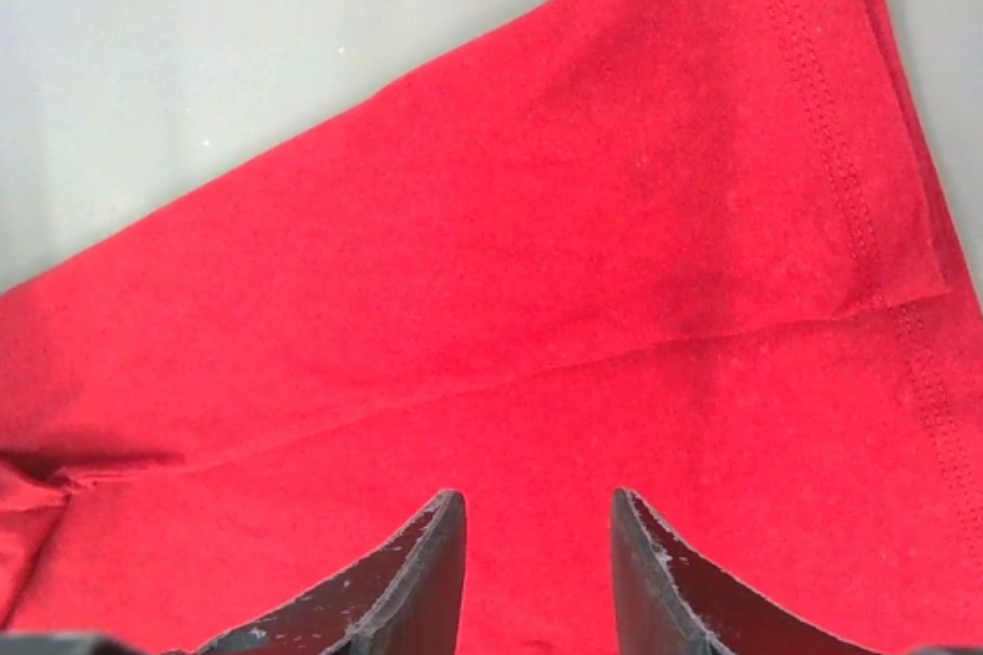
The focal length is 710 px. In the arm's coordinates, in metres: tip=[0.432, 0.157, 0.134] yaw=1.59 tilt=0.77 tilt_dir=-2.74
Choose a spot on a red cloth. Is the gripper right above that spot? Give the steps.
Red cloth: pixel (636, 245)
Where the gripper would land: (647, 410)
Error right in the image ≈ -0.004 m
Error up in the image ≈ 0.058 m
Image right, in the arm's axes = (cos(yaw), sin(yaw)) = (cos(1.59), sin(1.59)) = (-0.019, 1.000)
Image up, in the arm's axes = (-sin(yaw), cos(yaw)) = (-1.000, -0.019)
Move = error right × image right + error up × image up = -0.004 × (-0.019, 1.000) + 0.058 × (-1.000, -0.019) = (-0.058, -0.005) m
Target = tip + move = (0.432, 0.157) + (-0.058, -0.005) = (0.374, 0.152) m
Distance to move = √((-0.058)² + (-0.005)²) = 0.058 m
Lined up (within 0.02 m)? 0.058 ≥ 0.02, so no
